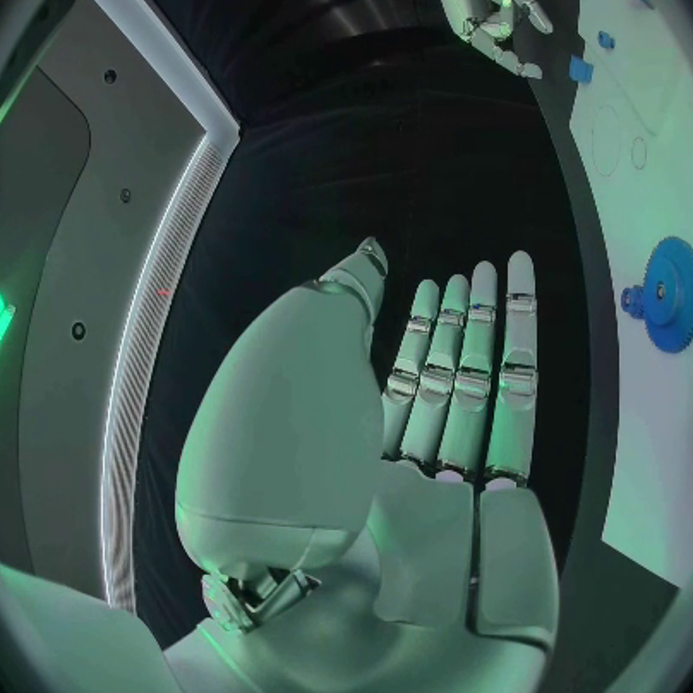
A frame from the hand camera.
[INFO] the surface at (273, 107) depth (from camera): 1.242 m
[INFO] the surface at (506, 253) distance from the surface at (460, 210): 0.178 m
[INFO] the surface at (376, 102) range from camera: 0.881 m
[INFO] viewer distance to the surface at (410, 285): 0.615 m
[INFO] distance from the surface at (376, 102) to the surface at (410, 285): 0.858 m
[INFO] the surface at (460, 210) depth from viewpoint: 0.608 m
